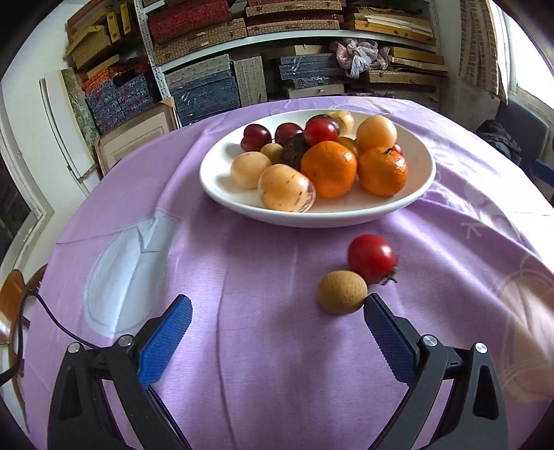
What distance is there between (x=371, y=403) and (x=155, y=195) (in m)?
0.336

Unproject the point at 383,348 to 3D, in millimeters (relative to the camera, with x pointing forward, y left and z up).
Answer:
(81, -49, -53)

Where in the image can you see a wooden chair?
(14, 294)

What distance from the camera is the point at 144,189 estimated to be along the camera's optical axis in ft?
0.976

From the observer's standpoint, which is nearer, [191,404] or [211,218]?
[191,404]

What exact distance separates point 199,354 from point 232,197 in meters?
0.141

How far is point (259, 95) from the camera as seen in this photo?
1092mm

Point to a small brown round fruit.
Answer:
(342, 291)

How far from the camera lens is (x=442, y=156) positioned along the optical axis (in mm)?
231

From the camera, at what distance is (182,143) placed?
41.2 cm

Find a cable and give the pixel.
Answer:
(48, 312)

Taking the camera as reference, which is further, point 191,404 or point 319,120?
point 319,120

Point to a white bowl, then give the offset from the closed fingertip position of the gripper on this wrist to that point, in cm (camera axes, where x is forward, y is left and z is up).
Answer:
(369, 211), offset (-0.4, -5.8, 5.0)

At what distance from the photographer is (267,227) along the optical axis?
0.186 meters

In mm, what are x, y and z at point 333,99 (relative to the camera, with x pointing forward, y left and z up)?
(477, -150, 366)

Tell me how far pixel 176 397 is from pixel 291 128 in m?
0.278

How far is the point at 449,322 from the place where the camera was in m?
0.099

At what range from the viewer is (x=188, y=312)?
109 mm

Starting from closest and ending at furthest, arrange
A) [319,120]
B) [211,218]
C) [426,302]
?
1. [426,302]
2. [319,120]
3. [211,218]

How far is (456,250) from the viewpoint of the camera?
132 millimetres

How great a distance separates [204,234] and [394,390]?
189mm

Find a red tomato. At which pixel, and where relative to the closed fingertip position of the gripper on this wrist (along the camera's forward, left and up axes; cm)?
[371,257], offset (-0.7, -5.9, 2.1)
